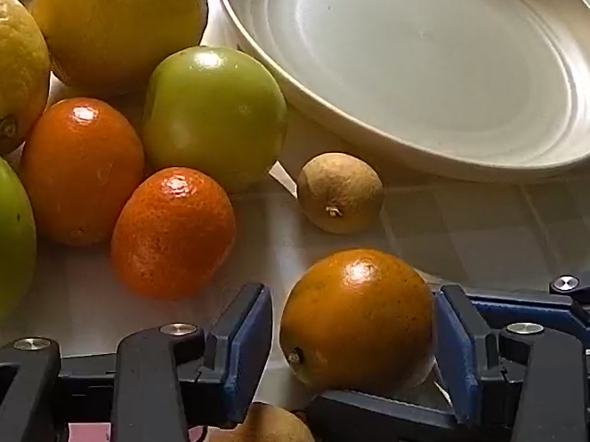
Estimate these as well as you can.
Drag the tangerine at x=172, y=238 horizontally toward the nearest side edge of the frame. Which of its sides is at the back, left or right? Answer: Right.
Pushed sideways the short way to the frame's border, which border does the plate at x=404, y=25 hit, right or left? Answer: Right.
